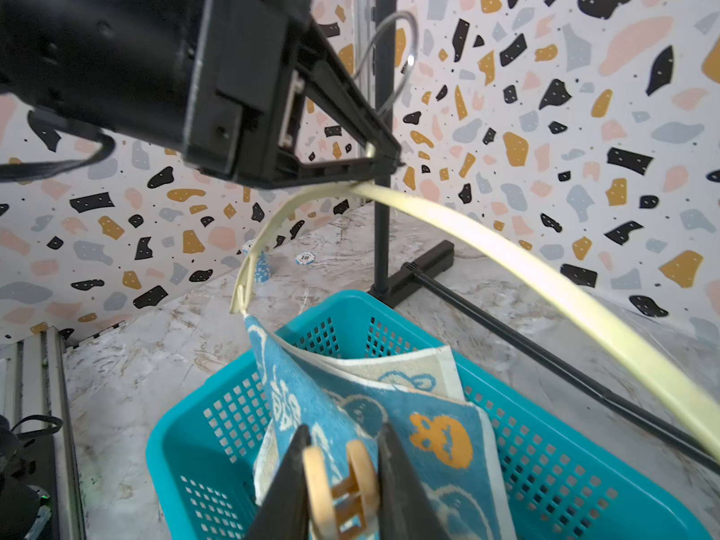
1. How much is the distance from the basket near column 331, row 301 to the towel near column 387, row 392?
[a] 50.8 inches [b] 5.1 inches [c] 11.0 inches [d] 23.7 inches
b
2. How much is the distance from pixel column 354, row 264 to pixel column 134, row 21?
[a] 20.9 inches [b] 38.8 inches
a
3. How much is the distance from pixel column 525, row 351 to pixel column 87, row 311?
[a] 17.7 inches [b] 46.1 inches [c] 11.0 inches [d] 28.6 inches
d
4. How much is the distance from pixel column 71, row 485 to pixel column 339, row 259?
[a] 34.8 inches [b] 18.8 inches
b
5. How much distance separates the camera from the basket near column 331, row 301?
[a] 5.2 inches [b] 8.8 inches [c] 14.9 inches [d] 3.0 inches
c
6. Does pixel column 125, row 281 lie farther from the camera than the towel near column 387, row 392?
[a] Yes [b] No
a
